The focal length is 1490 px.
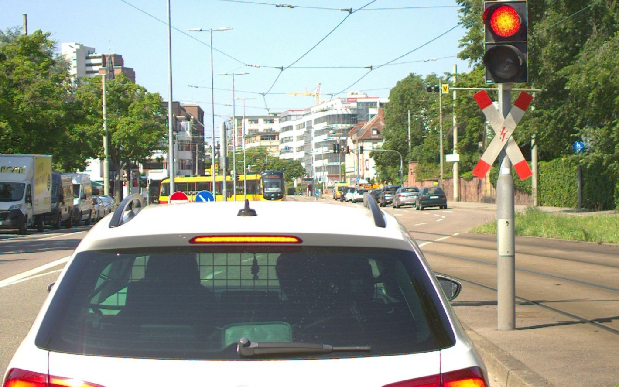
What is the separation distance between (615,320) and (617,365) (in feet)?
12.5

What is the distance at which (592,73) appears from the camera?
5701cm

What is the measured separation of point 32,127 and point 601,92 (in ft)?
82.2

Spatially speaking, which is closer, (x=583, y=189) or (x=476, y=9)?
(x=476, y=9)

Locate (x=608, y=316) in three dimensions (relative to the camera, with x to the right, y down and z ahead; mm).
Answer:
(3062, 1256, 15350)

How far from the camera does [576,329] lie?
46.1ft

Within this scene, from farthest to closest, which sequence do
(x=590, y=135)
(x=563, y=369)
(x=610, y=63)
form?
1. (x=590, y=135)
2. (x=610, y=63)
3. (x=563, y=369)

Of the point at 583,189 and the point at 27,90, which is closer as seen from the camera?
the point at 27,90

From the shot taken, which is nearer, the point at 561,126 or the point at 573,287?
the point at 573,287

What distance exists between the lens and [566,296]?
18.1m

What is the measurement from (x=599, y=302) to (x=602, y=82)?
36787mm

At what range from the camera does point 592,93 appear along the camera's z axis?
183ft

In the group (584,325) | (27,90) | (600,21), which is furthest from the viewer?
(27,90)

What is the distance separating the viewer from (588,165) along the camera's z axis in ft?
230

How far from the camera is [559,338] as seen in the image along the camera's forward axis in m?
13.2

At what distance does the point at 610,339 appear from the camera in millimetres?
13078

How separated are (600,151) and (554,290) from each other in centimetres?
4273

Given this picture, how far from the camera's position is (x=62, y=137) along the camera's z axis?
74.3 metres

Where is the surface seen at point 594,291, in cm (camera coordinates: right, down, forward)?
(357, 121, 1873)

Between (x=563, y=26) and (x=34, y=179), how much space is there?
21603 mm

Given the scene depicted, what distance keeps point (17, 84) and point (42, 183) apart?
24.1 ft

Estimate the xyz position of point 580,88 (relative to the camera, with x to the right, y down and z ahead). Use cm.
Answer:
(1098, -423, 6068)

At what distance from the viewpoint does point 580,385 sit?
10131 mm
